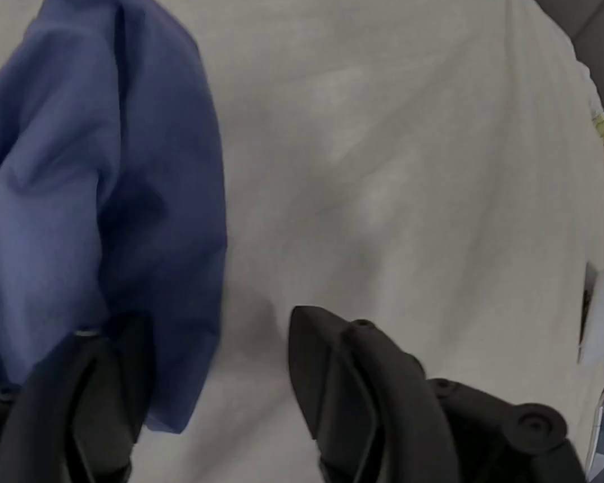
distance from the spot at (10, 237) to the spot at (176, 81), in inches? It's about 3.0 in.
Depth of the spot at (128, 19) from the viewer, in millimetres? It's 79 mm away.
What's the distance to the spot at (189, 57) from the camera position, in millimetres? The depth is 98 mm.
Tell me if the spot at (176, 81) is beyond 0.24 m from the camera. no
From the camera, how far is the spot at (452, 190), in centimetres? It's about 15.2 cm away.
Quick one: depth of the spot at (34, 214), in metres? Around 0.067 m.
